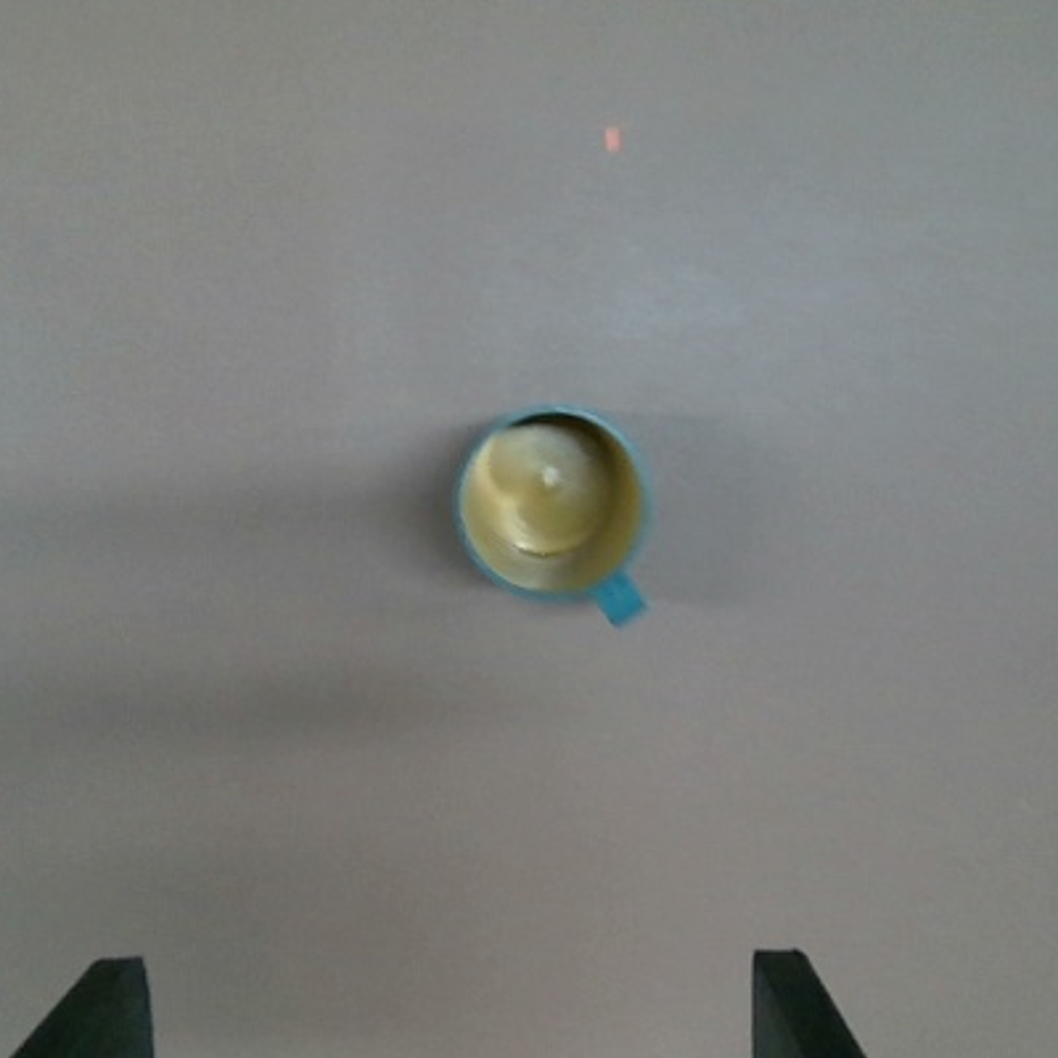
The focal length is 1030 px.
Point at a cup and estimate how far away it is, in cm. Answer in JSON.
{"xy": [556, 501], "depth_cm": 53.0}
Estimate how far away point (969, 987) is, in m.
0.587
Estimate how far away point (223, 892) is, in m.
0.575
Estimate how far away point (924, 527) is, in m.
0.534
